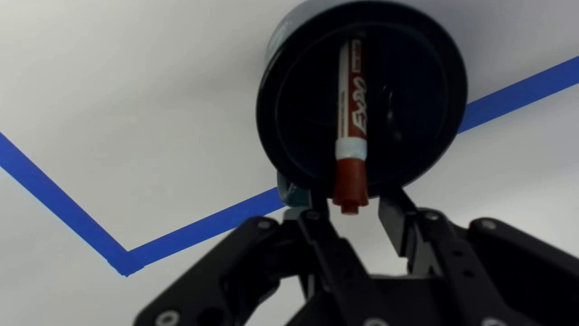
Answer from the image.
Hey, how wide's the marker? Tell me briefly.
Just about 1.6 cm.
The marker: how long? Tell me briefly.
Around 10.2 cm long.
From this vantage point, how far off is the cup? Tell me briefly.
16.2 cm or so.
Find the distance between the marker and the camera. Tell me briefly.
18.4 cm from the camera.
